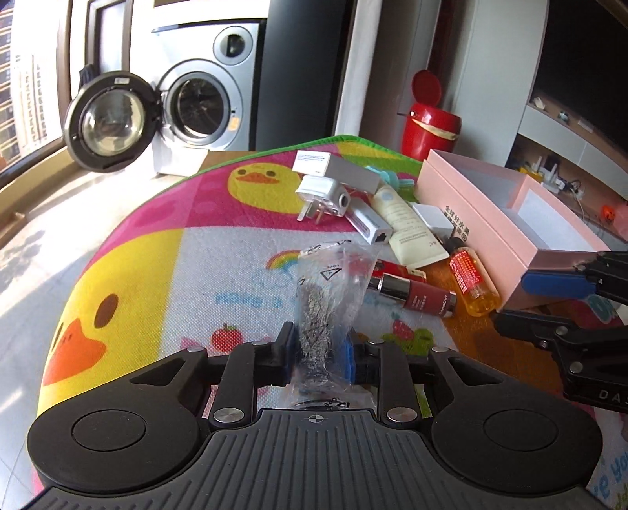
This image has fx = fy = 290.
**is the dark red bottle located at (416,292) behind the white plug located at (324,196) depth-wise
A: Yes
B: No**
B

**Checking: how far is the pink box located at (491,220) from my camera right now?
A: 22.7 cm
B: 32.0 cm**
A

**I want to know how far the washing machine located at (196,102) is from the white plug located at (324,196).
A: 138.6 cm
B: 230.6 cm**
A

